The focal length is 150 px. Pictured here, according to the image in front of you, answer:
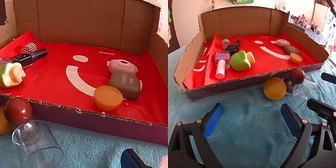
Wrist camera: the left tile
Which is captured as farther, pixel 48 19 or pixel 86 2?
pixel 48 19

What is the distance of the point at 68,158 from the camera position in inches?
5.14

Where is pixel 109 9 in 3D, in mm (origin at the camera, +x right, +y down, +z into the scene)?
(63, -170, 310)

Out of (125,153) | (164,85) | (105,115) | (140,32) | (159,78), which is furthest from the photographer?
(140,32)

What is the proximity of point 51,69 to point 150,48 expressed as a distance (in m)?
0.227

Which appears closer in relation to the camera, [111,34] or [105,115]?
[105,115]

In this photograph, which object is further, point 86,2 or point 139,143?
point 86,2

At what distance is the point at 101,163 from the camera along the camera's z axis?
129 millimetres

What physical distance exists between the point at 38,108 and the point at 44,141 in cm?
4.2

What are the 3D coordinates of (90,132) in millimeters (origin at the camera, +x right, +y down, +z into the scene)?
(8, 54, 160)

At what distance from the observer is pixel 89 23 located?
1.106ft

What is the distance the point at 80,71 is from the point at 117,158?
161mm

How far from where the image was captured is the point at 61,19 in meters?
0.343

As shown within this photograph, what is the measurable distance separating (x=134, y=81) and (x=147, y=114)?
0.185 feet

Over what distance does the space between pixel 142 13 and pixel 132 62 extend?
120 mm

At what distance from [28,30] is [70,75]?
220 millimetres

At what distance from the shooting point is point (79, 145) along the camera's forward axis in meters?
0.144

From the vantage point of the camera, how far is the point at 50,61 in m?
0.282

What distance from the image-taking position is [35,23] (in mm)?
356

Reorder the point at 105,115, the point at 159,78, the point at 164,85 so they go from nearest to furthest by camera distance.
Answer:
the point at 105,115, the point at 164,85, the point at 159,78

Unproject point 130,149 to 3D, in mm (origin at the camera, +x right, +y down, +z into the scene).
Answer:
(36, 47, 99)

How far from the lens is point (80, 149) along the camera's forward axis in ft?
0.460

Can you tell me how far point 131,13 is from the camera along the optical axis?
0.992 ft
